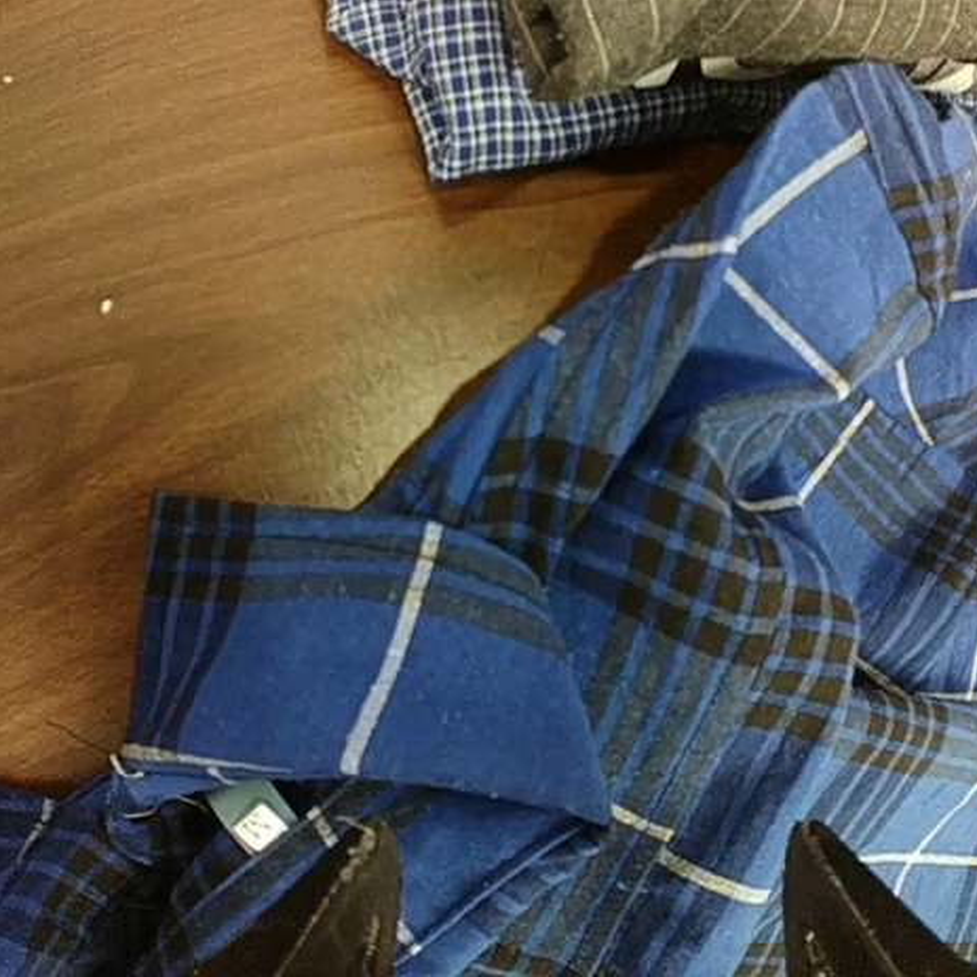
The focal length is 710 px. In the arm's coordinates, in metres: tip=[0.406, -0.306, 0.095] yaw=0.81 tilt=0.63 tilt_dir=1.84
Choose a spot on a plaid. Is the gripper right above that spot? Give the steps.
Plaid: pixel (764, 553)
Where the gripper would land: (555, 821)
Offset right in the picture ~ 0.047 m
Offset up in the picture ~ 0.045 m
Picture right, in the arm's axes = (cos(yaw), sin(yaw)) = (cos(0.81), sin(0.81)) = (0.689, 0.724)
Picture up, in the arm's axes = (-sin(yaw), cos(yaw)) = (-0.724, 0.689)
Move = offset right * picture right + offset up * picture up = 0.047 * (0.689, 0.724) + 0.045 * (-0.724, 0.689) = (0.000, 0.065) m
New position = tip + move = (0.406, -0.306) + (0.000, 0.065) = (0.406, -0.241) m
Length of the move = sqrt(0.000**2 + 0.065**2) = 0.065 m
Lined up (within 0.02 m)? 0.065 >= 0.02, so no
